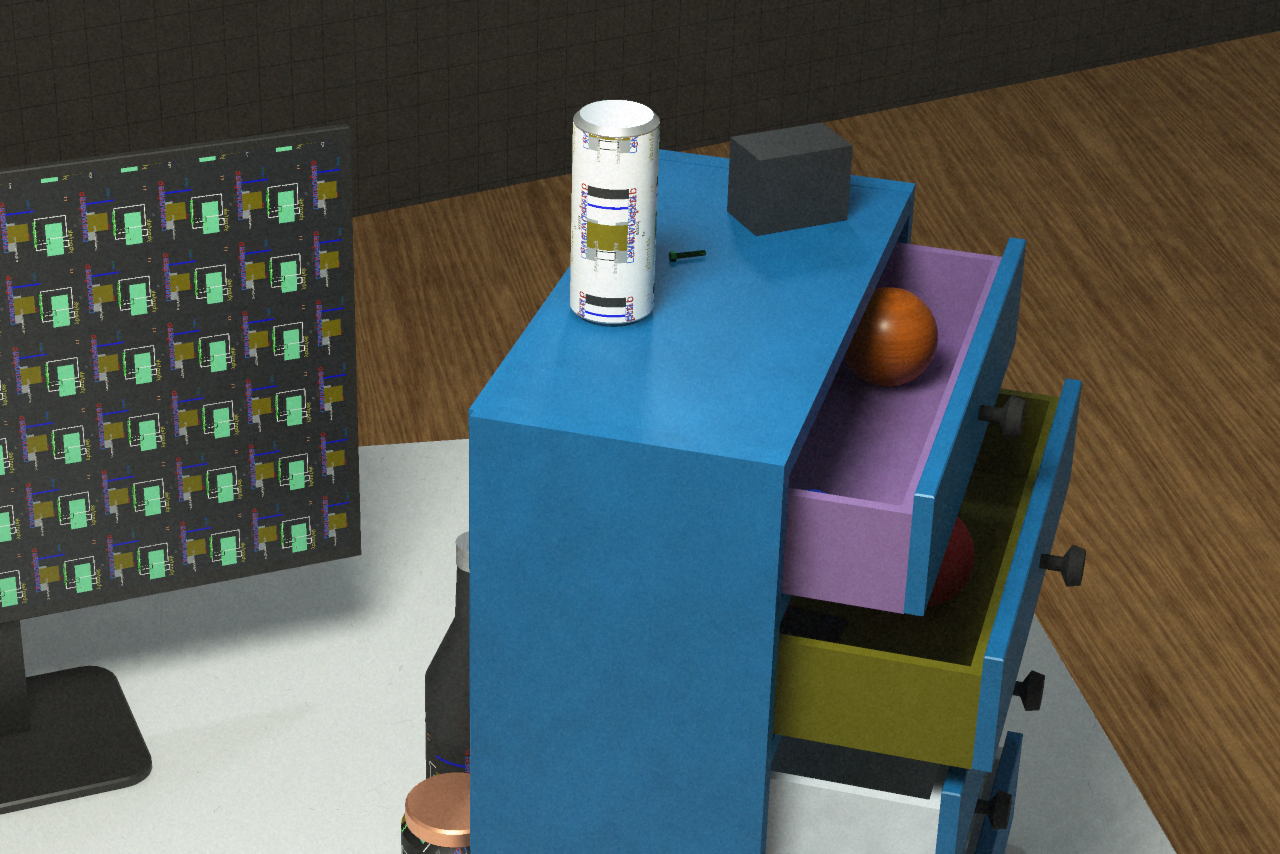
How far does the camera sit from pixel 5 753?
84.00 inches

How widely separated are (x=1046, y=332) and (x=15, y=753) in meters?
2.441

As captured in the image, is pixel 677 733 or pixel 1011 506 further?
pixel 1011 506

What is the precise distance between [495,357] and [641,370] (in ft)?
8.232

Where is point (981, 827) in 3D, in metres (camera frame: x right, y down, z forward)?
(0.251, 0.294, 1.961)

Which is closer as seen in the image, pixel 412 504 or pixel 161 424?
pixel 161 424

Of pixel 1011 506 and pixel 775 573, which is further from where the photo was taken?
pixel 1011 506

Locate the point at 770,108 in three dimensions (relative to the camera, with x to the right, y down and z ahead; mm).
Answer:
(240, -586, 4914)

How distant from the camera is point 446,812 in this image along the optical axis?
6.113ft

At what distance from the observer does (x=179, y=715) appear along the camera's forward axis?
2203 mm

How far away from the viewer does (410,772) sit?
84.38 inches

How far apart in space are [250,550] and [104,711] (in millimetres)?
186

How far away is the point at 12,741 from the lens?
7.048 ft

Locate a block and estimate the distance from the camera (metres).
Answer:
(789,178), 1.789 metres

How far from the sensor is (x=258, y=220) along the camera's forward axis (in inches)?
79.54

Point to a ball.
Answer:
(893,338)

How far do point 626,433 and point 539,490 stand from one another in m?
0.066

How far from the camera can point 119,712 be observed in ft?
7.176

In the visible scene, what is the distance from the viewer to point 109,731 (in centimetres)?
216.4
